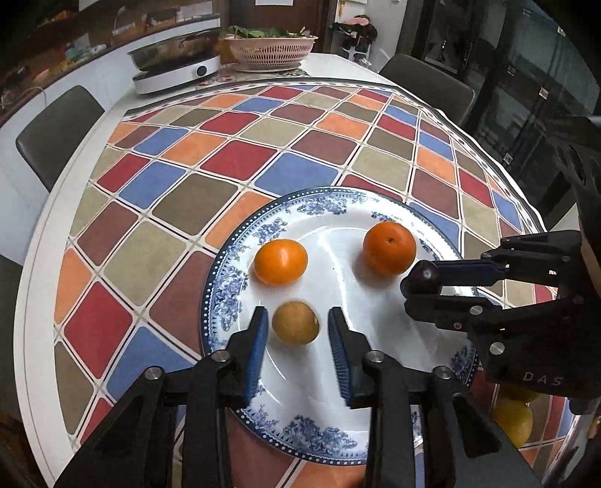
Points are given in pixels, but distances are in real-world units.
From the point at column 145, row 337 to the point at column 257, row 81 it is 530 millimetres.
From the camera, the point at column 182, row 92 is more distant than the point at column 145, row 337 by 247 millimetres.
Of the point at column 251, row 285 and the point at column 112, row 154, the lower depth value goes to the point at column 251, row 285.
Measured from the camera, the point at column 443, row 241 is 183 millimetres away.
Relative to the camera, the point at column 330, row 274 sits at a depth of 171 millimetres.
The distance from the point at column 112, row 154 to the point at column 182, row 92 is 251 millimetres.
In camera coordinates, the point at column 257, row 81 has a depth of 409 millimetres.
